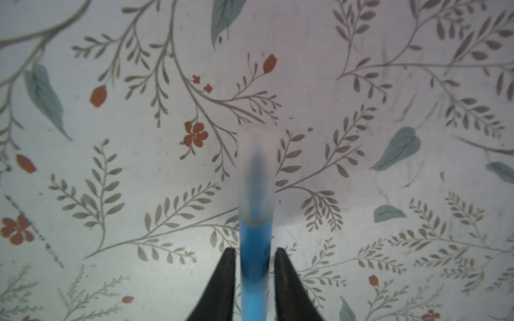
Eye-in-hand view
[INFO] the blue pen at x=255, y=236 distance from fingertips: 1.4 centimetres
